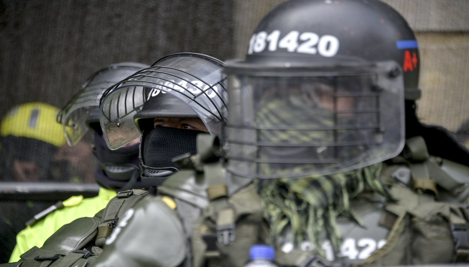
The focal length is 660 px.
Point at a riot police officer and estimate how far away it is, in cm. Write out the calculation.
Position in the image: (108, 159)
Opposite edges: (16, 260), (126, 62)
Size in the image = sqrt((126 - 16)^2 + (260 - 62)^2) = 227 px
Physical size ≈ 59.5 cm
Depth = focal length * physical size / size in the image = 660 * 59.5 / 227 = 173.0 cm
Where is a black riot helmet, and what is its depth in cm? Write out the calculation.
Position in the image: (165, 100)
Opposite edges: (111, 148), (222, 63)
Size in the image = sqrt((222 - 111)^2 + (148 - 63)^2) = 140 px
Physical size ≈ 29.7 cm
Depth = focal length * physical size / size in the image = 660 * 29.7 / 140 = 140.0 cm
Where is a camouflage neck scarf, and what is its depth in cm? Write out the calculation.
Position in the image: (315, 203)
Opposite edges: (264, 217), (382, 184)
Size in the image = sqrt((382 - 264)^2 + (217 - 184)^2) = 123 px
Physical size ≈ 18.1 cm
Depth = focal length * physical size / size in the image = 660 * 18.1 / 123 = 97.1 cm
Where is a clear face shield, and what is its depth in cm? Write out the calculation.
Position in the image: (313, 119)
Opposite edges: (227, 128), (403, 109)
Size in the image = sqrt((403 - 227)^2 + (128 - 109)^2) = 177 px
Physical size ≈ 25.7 cm
Depth = focal length * physical size / size in the image = 660 * 25.7 / 177 = 95.8 cm
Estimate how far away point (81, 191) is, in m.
2.015
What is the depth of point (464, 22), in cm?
197.7
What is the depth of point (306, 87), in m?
0.946
